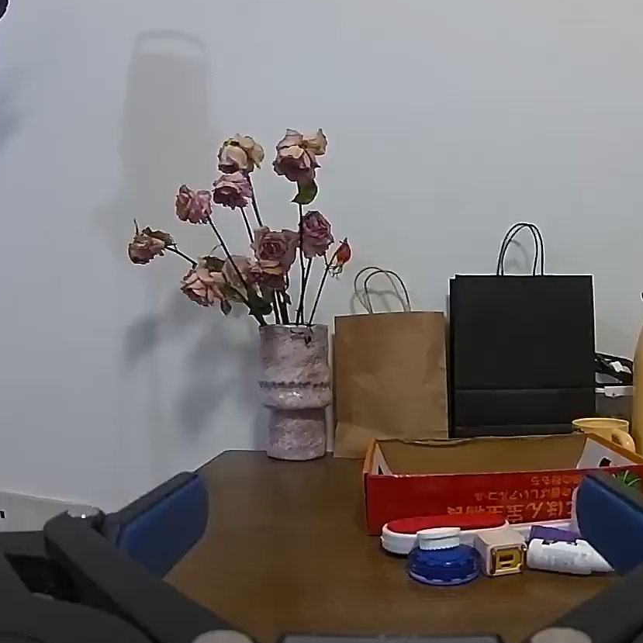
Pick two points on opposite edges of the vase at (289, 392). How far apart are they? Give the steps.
Physical span ≈ 12.3 cm
Edges: (261, 392), (330, 392)
Span in the image = 330 - 261 = 69 px
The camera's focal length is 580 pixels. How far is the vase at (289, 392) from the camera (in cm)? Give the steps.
Distance = focal length · physical span / span in the image = 580 · 12.3 / 69 = 103.4 cm
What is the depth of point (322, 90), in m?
1.111
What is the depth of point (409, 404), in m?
1.025
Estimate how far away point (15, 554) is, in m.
0.076
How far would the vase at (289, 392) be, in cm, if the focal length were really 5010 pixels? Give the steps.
Distance = focal length · physical span / span in the image = 5010 · 12.3 / 69 = 893.1 cm
